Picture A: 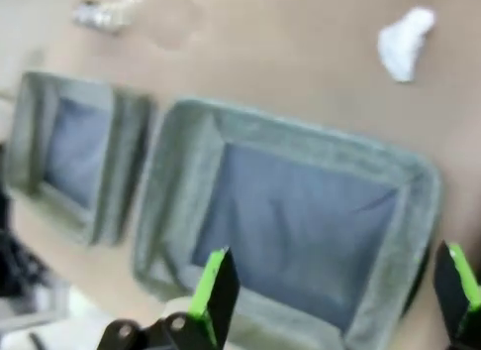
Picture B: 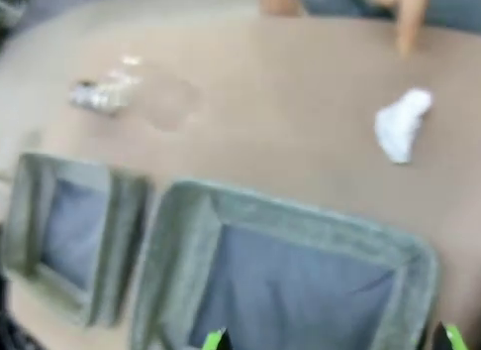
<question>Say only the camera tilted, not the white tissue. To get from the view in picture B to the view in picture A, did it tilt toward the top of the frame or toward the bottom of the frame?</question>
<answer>toward the bottom of the frame</answer>
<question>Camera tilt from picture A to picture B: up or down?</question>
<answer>up</answer>
